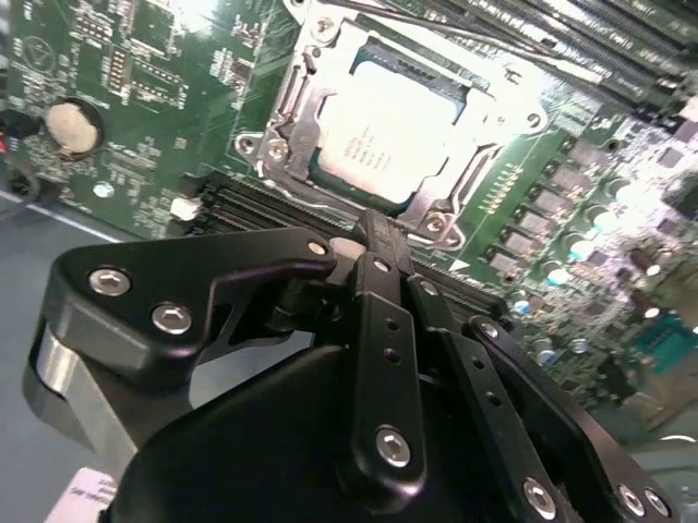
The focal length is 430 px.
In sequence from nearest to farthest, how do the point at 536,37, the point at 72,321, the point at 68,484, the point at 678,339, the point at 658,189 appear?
the point at 72,321 → the point at 68,484 → the point at 536,37 → the point at 658,189 → the point at 678,339

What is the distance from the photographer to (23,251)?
6.62 inches

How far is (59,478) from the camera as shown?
0.11 metres

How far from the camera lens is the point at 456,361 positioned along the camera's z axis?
96 mm

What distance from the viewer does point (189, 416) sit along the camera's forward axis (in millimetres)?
65

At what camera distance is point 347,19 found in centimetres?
14.5

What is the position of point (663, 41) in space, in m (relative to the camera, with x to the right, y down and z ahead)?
(0.105, -0.072, 0.142)

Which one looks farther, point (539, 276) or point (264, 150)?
point (539, 276)

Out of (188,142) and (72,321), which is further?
(188,142)

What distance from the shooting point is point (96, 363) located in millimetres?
70

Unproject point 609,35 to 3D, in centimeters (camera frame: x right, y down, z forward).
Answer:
(8.8, -7.5, 14.3)

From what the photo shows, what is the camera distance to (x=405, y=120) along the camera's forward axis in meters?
0.16

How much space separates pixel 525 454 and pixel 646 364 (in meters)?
0.17

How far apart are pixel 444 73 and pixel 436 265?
0.265ft

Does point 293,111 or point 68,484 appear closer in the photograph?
point 68,484

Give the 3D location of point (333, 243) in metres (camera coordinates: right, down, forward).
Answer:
(-0.004, -0.005, 0.133)

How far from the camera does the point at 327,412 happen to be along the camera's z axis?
0.07 metres

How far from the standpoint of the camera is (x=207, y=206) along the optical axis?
179 mm

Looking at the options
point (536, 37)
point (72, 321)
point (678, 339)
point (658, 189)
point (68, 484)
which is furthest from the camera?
point (678, 339)

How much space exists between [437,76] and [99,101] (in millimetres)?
133

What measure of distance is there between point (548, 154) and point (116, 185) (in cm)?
18.1

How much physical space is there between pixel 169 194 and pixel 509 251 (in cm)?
15.0

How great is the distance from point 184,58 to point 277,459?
0.15 metres
